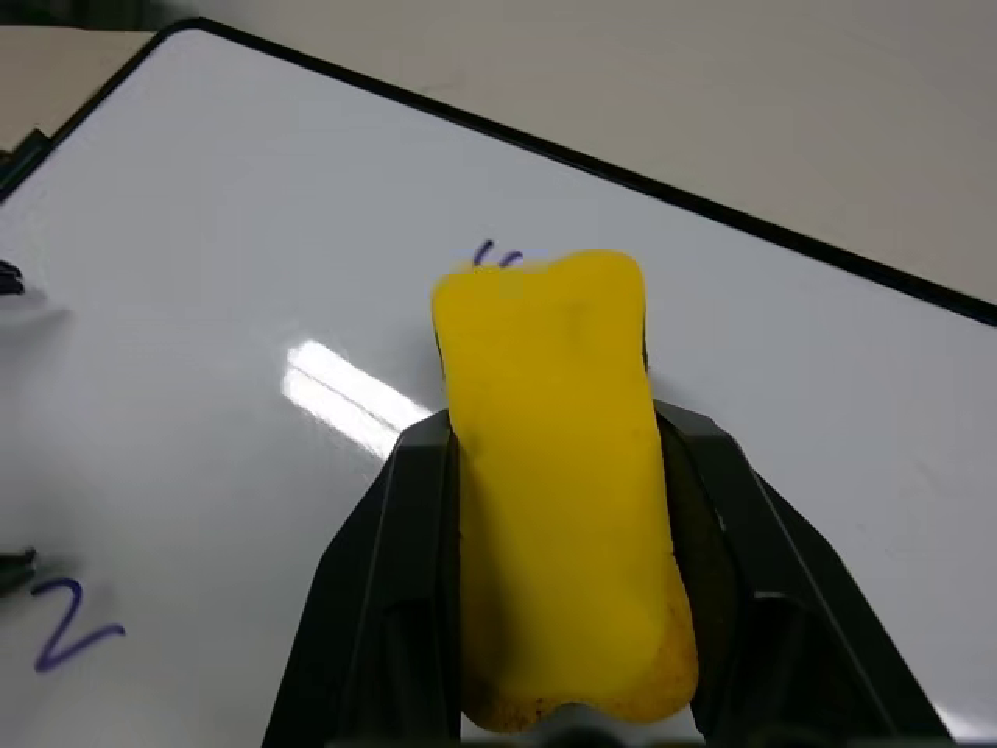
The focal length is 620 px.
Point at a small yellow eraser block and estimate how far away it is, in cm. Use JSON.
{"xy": [572, 592], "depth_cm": 7.7}
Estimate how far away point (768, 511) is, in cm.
6.9
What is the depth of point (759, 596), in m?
0.061
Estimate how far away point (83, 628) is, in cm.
13.1
